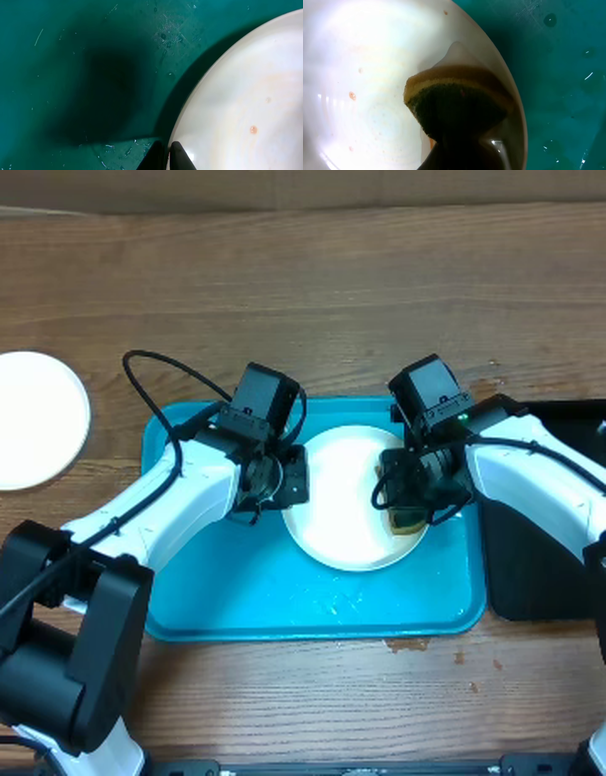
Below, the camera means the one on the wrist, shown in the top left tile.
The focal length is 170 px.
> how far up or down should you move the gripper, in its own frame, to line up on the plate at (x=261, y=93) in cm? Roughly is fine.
up by 2 centimetres
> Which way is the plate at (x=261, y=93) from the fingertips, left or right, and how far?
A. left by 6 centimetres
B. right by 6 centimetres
B
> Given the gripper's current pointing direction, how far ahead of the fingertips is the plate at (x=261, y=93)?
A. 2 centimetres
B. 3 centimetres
B
